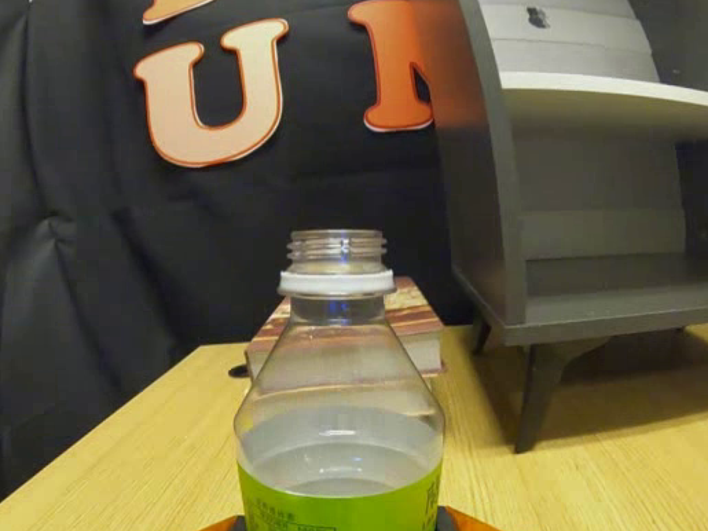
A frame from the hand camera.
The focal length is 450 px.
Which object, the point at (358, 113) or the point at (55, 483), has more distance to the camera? the point at (358, 113)
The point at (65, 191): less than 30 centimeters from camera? no
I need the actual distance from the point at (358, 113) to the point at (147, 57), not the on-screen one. approximately 46.3 centimeters
